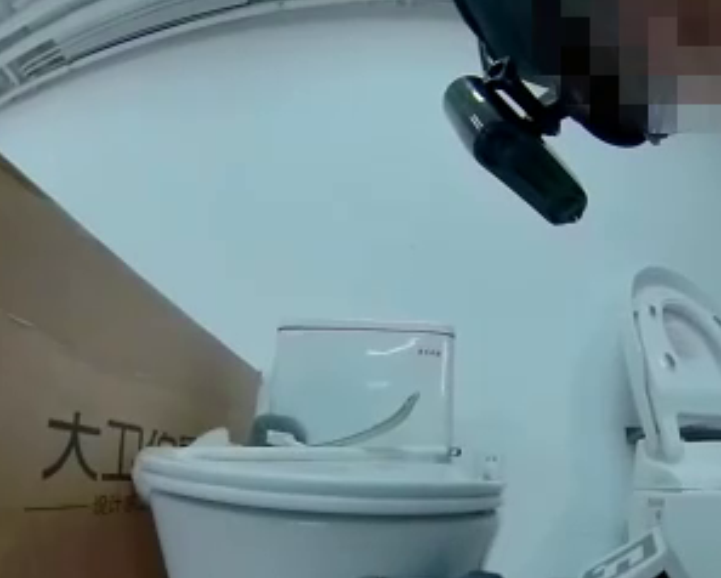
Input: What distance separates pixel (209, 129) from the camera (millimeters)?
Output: It's roughly 1393 mm from the lens.
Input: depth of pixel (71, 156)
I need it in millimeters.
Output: 1479 mm.
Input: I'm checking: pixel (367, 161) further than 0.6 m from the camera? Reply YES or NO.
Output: YES.
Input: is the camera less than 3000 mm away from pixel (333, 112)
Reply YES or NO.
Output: YES.
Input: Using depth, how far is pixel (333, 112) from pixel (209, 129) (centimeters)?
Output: The distance is about 47.1 cm.
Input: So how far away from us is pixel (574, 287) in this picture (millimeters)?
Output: Somewhere near 961 mm.
